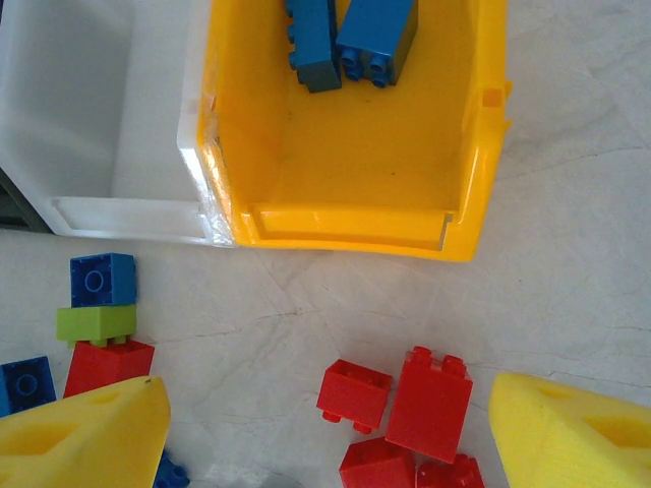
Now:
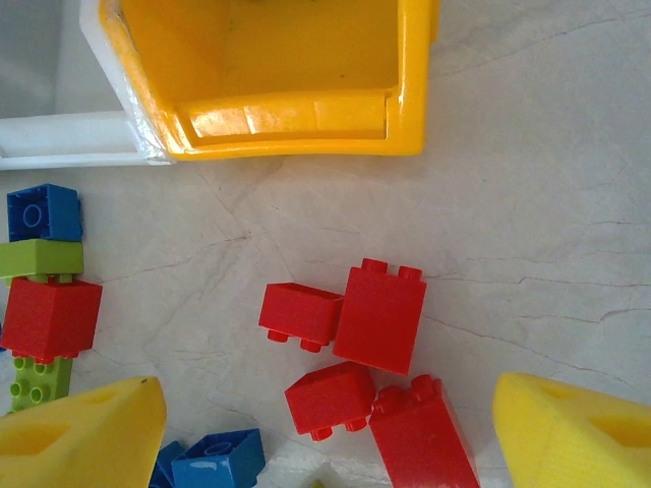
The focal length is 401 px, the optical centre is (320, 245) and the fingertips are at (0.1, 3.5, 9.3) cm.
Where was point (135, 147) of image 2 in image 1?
[204, 234]
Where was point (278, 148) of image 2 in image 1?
[338, 245]
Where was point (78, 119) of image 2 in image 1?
[153, 205]
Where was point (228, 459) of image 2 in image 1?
out of view
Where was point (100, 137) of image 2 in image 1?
[171, 222]
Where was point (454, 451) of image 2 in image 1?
out of view
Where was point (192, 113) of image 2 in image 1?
[264, 212]
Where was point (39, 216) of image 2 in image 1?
[101, 282]
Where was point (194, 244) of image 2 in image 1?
[246, 315]
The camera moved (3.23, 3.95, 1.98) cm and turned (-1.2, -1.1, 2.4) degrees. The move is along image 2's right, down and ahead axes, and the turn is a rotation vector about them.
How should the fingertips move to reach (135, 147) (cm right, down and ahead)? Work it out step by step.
Match in image 1: (204, 234)
Lens distortion: small
Corrected for the turn = (204, 234) rotated by (1.2, 1.1, -2.4) degrees = (212, 230)
Disparity in y = 230 - 147 = 83 px
Pixels from centre = 230 - 245 = -15 px
Depth = (focal length * move down - pixels from centre * move ahead) / disparity = (401 * 3.95 - (-15) * 1.98) / 83 = (1583.95 - (-29.7)) / 83 = 1613.65 / 83 = 19.4 cm
Right of the camera = (x - centre x) * depth / focal length = (135 - 320) * 19.4 / 401 = -9.0 cm
Down from the camera = (y - centre y) * depth / focal length = (147 - 245) * 19.4 / 401 = -4.7 cm
From the fingertips = (right, down, depth) - fingertips = (-9.0, -4.7, 19.4) - (0.1, 3.5, 9.3) = (-9.1, -8.2, 10.1) cm
Is that point where the fingertips would close? no
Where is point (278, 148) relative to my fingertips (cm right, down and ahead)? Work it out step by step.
Match in image 1: (338, 245)
Lens distortion: small
Corrected for the turn = (338, 245) rotated by (1.2, 1.1, -2.4) degrees = (346, 236)
Disparity in y = 236 - 148 = 88 px
Pixels from centre = 236 - 245 = -9 px
Depth = (focal length * move down - pixels from centre * move ahead) / disparity = (401 * 3.95 - (-9) * 1.98) / 88 = (1583.95 - (-17.82)) / 88 = 1601.77 / 88 = 18.2 cm
Right of the camera = (x - centre x) * depth / focal length = (278 - 320) * 18.2 / 401 = -1.9 cm
Down from the camera = (y - centre y) * depth / focal length = (148 - 245) * 18.2 / 401 = -4.4 cm
From the fingertips = (right, down, depth) - fingertips = (-1.9, -4.4, 18.2) - (0.1, 3.5, 9.3) = (-2.0, -7.9, 8.9) cm
Is that point where the fingertips would close? no
